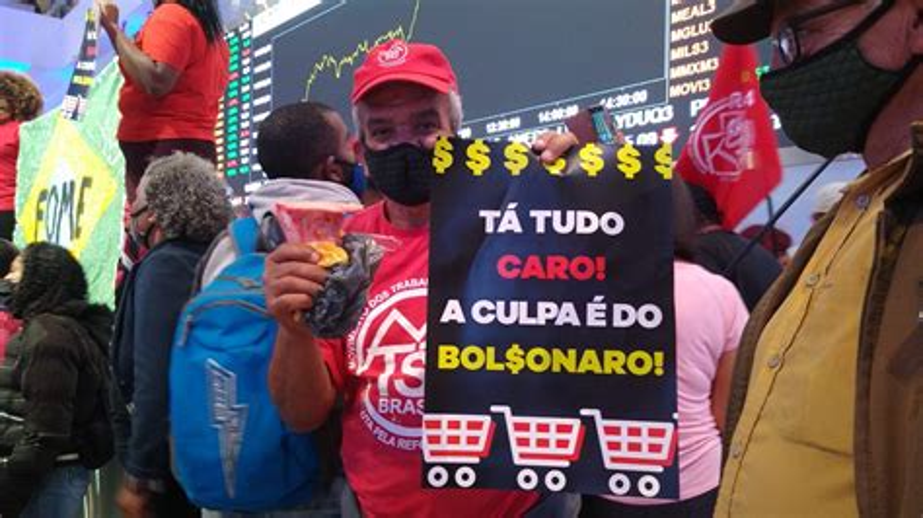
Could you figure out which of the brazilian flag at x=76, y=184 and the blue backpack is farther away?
The brazilian flag.
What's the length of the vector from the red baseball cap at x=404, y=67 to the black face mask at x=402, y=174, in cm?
19 cm.
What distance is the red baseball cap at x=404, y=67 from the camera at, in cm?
247 cm.
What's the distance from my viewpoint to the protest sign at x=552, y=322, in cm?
225 cm.
